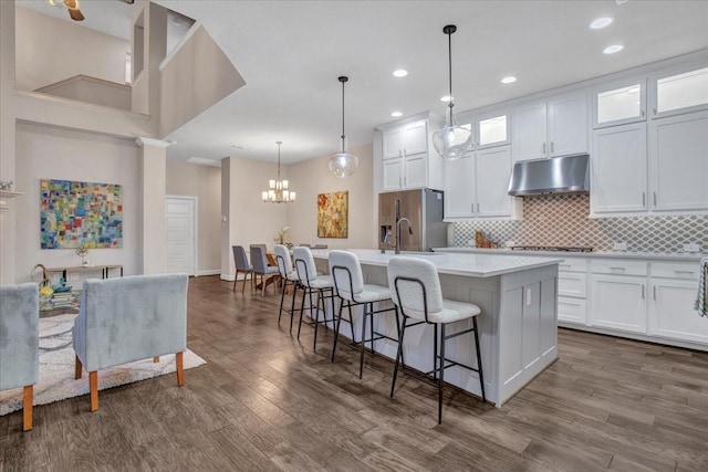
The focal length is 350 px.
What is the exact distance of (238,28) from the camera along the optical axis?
10.0 feet

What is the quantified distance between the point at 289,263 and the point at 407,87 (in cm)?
254

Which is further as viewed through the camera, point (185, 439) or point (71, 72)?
point (71, 72)

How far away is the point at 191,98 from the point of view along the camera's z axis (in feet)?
17.8

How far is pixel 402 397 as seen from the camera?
95.7 inches

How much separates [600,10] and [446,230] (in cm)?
336

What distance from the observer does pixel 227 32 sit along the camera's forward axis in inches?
123

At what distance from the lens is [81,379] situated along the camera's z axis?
8.84ft

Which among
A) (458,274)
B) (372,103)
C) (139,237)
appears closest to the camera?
(458,274)

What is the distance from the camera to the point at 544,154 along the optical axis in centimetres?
440

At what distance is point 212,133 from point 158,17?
2672mm

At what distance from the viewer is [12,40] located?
502cm

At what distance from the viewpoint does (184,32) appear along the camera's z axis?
8.51 meters

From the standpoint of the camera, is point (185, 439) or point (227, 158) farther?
point (227, 158)

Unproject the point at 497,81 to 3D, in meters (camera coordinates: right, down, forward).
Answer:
(1.67, -1.81, 4.07)

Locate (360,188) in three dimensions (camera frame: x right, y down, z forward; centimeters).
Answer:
(12, -97, 710)

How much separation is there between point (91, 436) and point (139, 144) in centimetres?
582

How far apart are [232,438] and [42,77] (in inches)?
352

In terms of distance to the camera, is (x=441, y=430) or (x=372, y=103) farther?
(x=372, y=103)

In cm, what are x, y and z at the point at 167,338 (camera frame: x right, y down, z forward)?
(-138, 76, 259)

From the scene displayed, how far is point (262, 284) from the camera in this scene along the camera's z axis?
6695 millimetres

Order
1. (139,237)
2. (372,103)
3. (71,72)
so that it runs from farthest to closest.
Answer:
1. (71,72)
2. (139,237)
3. (372,103)

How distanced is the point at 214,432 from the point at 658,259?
4230 mm
